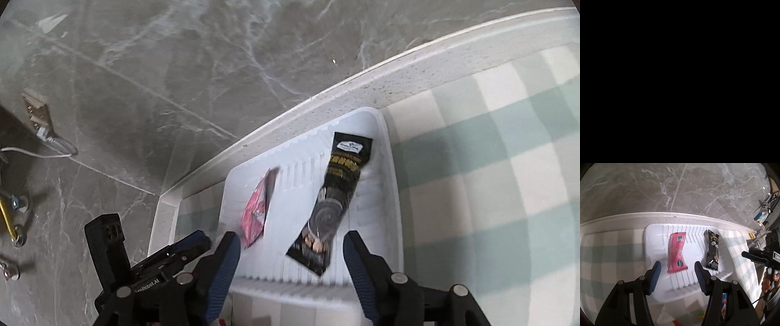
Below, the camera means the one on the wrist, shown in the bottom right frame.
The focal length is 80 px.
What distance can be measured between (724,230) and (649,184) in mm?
377

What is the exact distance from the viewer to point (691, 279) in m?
0.184

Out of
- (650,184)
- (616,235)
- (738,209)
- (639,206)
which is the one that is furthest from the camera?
(738,209)

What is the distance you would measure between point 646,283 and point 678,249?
126mm

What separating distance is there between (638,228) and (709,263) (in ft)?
0.732

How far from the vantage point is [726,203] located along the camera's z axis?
0.592 feet

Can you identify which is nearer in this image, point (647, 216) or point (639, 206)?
point (639, 206)

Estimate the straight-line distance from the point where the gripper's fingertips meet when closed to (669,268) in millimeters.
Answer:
50

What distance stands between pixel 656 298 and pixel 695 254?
162 millimetres

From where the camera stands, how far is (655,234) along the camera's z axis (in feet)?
0.650

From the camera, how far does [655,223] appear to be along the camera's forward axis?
187 mm

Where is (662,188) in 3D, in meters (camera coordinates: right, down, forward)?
(-0.028, -0.105, 0.118)

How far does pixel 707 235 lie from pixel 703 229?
0.098ft

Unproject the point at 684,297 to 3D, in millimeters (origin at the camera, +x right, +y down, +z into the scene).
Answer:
(17, 121, 146)

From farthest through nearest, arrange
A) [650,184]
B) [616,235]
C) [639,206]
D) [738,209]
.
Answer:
1. [738,209]
2. [616,235]
3. [639,206]
4. [650,184]

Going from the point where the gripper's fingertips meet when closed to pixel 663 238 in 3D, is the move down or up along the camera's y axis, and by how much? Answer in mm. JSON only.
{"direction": "up", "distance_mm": 50}

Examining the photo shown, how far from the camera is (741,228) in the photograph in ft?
1.203

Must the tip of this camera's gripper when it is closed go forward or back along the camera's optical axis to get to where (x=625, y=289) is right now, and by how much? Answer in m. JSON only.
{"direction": "back", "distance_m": 0.074}

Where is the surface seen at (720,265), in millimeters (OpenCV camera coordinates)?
(151, 76, 234)

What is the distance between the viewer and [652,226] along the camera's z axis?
18.5 cm

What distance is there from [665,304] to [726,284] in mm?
145

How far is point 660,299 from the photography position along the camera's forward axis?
0.133 metres

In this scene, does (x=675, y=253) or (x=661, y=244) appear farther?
(x=661, y=244)

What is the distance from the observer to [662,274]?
17.2cm

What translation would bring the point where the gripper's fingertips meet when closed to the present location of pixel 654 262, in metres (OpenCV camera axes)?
(-0.056, 0.009, 0.049)

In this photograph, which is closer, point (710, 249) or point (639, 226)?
point (639, 226)

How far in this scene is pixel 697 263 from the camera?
106mm
